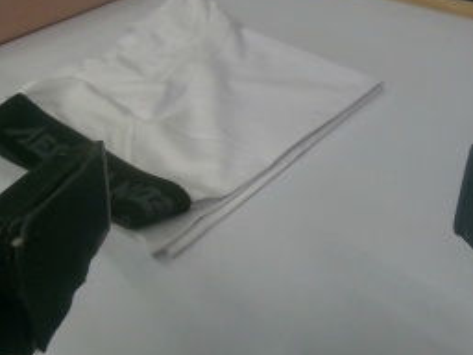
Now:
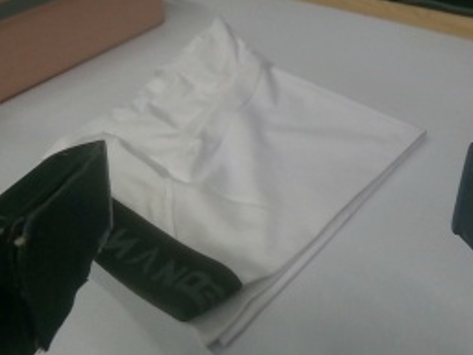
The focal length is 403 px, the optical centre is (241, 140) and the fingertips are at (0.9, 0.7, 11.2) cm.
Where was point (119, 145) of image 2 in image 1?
[85, 87]
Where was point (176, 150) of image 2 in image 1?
[141, 94]
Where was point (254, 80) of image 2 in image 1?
[222, 37]
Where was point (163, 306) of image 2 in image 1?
[113, 215]
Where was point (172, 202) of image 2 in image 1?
[133, 135]
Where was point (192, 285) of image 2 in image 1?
[141, 196]
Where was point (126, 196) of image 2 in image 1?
[88, 130]
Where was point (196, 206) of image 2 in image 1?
[156, 139]
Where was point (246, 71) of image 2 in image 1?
[216, 28]
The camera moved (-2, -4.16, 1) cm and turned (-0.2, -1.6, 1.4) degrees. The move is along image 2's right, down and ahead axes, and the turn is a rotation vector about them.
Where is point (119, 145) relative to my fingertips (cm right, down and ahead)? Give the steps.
Same point in image 1: (85, 87)
Lens distortion: small
Without the rotation = (85, 87) rotated by (0.2, 1.6, -1.4) degrees = (96, 90)
Parallax in y = 90 − 145 = -55 px
Pixels from centre = 90 − 140 = -50 px
Depth = (focal length × move down − pixels from centre × move ahead) / parallax = (403 × (-4.16) − (-50) × 1) / (-55) = (-1676.48 − (-50)) / (-55) = -1626.48 / (-55) = 29.6 cm
Right of the camera = (x − centre x) × depth / focal length = (119 − 241) × 29.6 / 403 = -9.0 cm
Down from the camera = (y − centre y) × depth / focal length = (145 − 140) × 29.6 / 403 = 0.4 cm
Offset = (right, down, depth) − fingertips = (-9.0, 0.4, 29.6) − (0.9, 0.7, 11.2) = (-9.9, -0.3, 18.4) cm
Between the fingers? no
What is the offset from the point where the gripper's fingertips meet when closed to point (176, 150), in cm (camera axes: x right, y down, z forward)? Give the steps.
Same point in image 1: (141, 94)
Lens distortion: small
Without the rotation = (141, 94) rotated by (0.2, 1.6, -1.4) degrees = (152, 95)
Parallax in y = 95 − 150 = -55 px
Pixels from centre = 95 − 140 = -45 px
Depth = (focal length × move down − pixels from centre × move ahead) / parallax = (403 × (-4.16) − (-45) × 1) / (-55) = (-1676.48 − (-45)) / (-55) = -1631.48 / (-55) = 29.7 cm
Right of the camera = (x − centre x) × depth / focal length = (176 − 241) × 29.7 / 403 = -4.8 cm
Down from the camera = (y − centre y) × depth / focal length = (150 − 140) × 29.7 / 403 = 0.7 cm
Offset = (right, down, depth) − fingertips = (-4.8, 0.7, 29.7) − (0.9, 0.7, 11.2) = (-5.7, 0.0, 18.5) cm
Between the fingers? no
